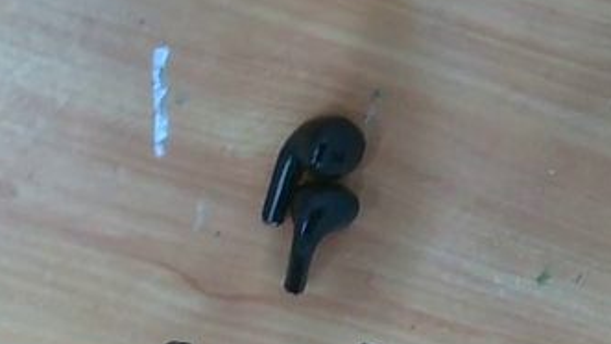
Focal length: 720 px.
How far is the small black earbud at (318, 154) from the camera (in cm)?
17.5
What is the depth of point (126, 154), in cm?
17.7
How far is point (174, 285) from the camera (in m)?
0.19
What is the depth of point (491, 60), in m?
0.17
